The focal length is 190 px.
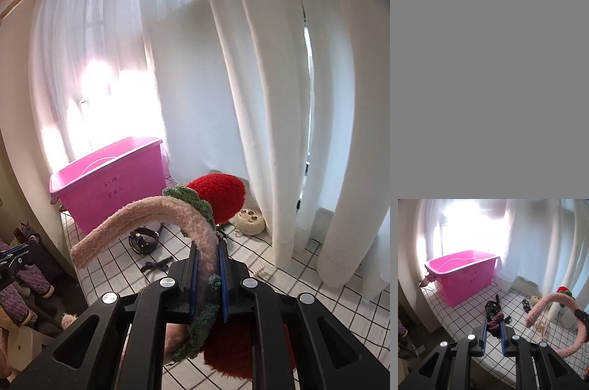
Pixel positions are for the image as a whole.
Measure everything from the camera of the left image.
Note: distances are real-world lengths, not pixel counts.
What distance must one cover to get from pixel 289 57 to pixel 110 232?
0.250 m

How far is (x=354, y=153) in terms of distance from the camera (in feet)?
0.505

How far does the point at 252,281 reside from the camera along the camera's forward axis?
73mm

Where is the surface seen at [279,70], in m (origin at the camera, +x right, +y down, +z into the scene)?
(0.096, -0.150, 0.165)

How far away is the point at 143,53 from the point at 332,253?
72.5cm

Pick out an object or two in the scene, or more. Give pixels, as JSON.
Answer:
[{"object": "fluffy pink headband", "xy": [153, 206]}]

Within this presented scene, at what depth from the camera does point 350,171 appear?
0.170 metres

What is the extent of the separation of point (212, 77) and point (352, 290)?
53.2cm

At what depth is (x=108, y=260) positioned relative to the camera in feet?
1.287

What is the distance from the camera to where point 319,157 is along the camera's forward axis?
22.1cm

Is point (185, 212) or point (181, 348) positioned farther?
point (185, 212)

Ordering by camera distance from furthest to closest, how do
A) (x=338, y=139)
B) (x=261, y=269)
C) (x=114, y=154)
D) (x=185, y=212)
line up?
(x=114, y=154)
(x=261, y=269)
(x=338, y=139)
(x=185, y=212)

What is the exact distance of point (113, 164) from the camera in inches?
16.40

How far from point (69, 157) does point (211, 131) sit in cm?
72.3

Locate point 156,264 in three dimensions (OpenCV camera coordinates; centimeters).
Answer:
(-8.0, 14.0, 35.5)

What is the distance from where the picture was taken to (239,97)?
0.850ft

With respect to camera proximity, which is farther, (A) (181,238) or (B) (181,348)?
(A) (181,238)

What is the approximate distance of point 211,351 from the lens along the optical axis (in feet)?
0.220
